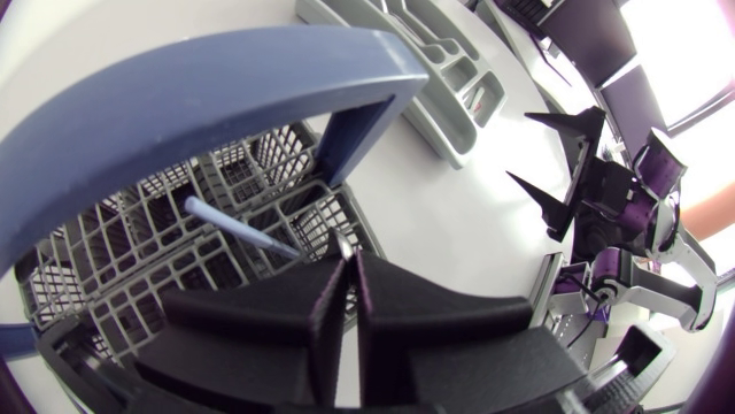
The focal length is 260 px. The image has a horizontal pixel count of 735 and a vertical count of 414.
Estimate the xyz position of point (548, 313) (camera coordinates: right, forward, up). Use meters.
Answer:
(0.304, 0.295, -0.200)

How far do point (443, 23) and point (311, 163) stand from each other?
0.483m

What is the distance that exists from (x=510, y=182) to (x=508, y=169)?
0.95 inches

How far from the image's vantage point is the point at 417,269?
0.273 meters

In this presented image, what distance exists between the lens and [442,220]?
309mm

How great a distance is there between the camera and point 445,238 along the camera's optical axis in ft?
0.990

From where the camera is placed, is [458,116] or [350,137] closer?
[350,137]

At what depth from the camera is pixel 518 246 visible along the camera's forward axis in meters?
0.357

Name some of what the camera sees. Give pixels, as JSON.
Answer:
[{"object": "metal handle", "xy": [342, 244]}, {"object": "blue bail", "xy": [230, 79]}]

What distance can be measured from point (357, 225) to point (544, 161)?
56.7 centimetres

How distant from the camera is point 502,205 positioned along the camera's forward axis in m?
0.368

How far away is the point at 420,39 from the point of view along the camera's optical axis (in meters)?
0.419

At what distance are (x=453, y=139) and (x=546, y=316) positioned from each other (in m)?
0.323

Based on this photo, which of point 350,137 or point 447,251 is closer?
point 350,137

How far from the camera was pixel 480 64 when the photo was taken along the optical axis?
41.2 cm

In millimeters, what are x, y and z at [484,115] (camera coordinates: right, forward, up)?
(220, 400, 124)

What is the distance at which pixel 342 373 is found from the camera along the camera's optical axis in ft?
0.678

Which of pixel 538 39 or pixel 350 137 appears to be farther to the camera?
pixel 538 39
